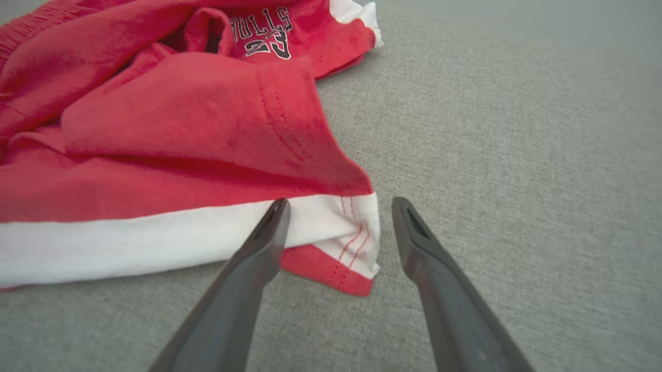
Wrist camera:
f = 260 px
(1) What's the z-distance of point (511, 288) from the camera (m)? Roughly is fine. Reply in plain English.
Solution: The range from the camera to point (511, 288) is 0.11 metres.
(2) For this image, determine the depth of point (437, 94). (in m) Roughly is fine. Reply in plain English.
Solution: From the viewpoint of this photo, point (437, 94) is 0.18 metres away.
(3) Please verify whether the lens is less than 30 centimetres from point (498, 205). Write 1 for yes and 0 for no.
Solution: 1
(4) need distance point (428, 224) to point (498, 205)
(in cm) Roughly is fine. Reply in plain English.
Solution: In the real scene, point (428, 224) and point (498, 205) are separated by 4 centimetres, point to point.
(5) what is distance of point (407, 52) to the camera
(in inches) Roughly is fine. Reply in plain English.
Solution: The distance between the lens and point (407, 52) is 8 inches.
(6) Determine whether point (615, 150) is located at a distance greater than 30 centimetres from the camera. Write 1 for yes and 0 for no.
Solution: 0
